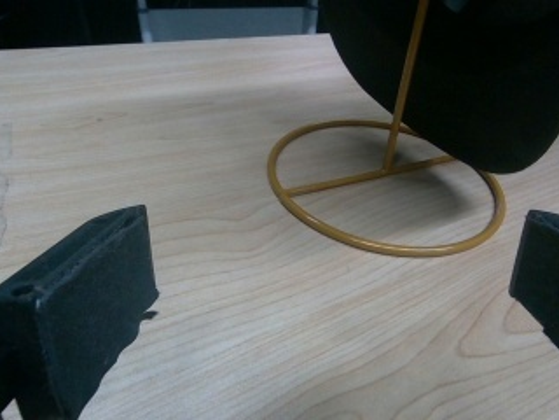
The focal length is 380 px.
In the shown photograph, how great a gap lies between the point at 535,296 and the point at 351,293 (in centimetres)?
10.4

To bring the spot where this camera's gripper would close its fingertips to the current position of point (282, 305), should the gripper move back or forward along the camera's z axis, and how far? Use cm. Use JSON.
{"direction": "forward", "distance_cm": 6.0}

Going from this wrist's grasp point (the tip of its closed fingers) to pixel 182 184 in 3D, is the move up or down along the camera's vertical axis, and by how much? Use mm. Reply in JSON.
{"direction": "up", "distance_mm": 24}

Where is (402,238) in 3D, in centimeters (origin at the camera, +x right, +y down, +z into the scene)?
(7.0, 1.6, 21.1)

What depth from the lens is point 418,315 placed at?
0.171 meters

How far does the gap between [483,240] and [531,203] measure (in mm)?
67

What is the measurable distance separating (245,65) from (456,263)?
1.085 ft

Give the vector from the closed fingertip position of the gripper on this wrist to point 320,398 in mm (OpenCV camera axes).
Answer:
(0, 62, 27)

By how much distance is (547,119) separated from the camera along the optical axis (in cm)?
16.9

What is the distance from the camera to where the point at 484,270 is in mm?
195

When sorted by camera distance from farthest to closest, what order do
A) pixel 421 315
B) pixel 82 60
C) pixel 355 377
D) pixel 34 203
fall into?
pixel 82 60 > pixel 34 203 > pixel 421 315 > pixel 355 377

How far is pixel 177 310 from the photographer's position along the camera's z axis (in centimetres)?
16.9

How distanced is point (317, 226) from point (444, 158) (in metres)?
0.132

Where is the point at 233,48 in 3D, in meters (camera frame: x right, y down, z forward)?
(-0.058, -0.204, 0.482)

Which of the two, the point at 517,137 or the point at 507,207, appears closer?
the point at 517,137

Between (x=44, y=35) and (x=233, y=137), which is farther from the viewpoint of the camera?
(x=44, y=35)

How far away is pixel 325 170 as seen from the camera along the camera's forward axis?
26.3cm

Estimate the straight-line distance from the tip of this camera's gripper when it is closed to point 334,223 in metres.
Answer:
0.108

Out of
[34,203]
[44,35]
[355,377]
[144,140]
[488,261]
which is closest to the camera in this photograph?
[355,377]

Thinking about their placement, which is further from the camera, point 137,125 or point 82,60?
point 82,60

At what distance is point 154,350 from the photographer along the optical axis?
0.154 metres

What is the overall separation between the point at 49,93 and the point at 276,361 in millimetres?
323

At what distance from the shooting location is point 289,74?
16.39 inches

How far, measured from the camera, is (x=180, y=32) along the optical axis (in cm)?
165.7

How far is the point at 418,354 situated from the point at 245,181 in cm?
14.8

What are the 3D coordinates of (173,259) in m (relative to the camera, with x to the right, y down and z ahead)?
(-0.053, 0.025, 0.193)

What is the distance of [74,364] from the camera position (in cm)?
6.4
